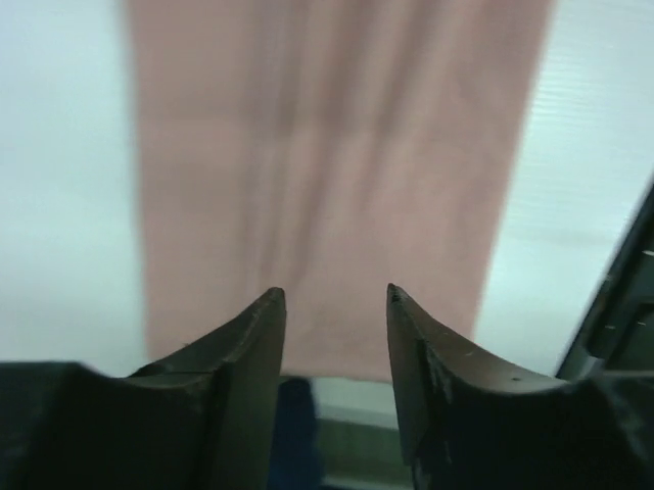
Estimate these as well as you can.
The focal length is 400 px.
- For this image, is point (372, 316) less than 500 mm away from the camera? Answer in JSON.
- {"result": true}
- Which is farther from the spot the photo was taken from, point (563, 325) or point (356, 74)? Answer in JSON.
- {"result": "point (563, 325)"}
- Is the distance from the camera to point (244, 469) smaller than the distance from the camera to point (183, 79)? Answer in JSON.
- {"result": true}
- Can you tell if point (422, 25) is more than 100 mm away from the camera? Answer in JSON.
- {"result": true}
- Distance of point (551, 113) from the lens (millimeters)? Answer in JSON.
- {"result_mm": 208}
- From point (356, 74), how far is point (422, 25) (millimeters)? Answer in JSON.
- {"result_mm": 39}
